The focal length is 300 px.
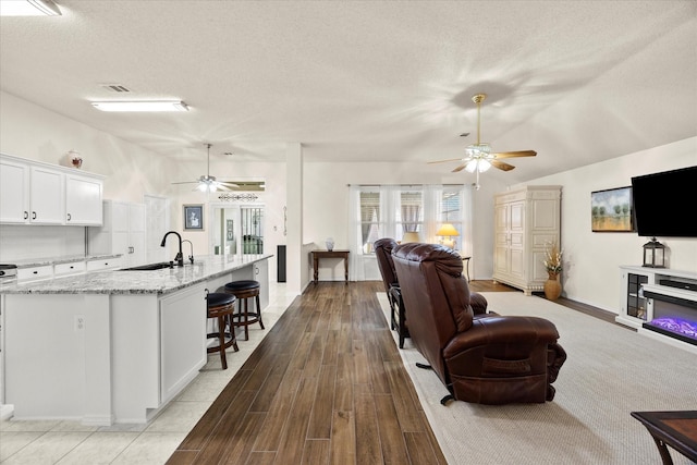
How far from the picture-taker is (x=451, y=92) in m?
3.34

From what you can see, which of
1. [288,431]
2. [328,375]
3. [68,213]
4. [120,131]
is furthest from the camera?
[120,131]

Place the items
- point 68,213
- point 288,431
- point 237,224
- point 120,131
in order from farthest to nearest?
point 237,224, point 120,131, point 68,213, point 288,431

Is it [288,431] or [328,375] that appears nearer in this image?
[288,431]

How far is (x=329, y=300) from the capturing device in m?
5.15

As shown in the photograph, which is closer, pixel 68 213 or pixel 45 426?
pixel 45 426

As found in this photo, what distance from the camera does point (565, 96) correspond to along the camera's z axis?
3.53 metres

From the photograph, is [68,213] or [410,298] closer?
[410,298]

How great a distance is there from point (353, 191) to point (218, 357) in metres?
4.88

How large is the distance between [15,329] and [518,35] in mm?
4117

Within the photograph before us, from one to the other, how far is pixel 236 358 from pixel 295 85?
2868 millimetres

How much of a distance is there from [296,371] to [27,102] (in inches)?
184

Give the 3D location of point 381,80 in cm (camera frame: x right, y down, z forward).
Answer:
(34, -158, 308)

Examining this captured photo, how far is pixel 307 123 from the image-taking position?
14.4 feet

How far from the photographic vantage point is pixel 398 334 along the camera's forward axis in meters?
3.42

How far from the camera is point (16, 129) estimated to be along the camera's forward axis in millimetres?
3600

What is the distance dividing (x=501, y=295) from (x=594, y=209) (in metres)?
2.01

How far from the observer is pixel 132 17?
222 centimetres

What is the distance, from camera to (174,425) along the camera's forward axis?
187 centimetres

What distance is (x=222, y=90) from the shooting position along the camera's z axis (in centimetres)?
336

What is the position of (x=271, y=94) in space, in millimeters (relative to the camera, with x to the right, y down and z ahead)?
(-888, -1599, 3438)

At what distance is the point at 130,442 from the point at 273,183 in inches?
228

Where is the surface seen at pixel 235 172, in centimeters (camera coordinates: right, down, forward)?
(-266, -141, 700)
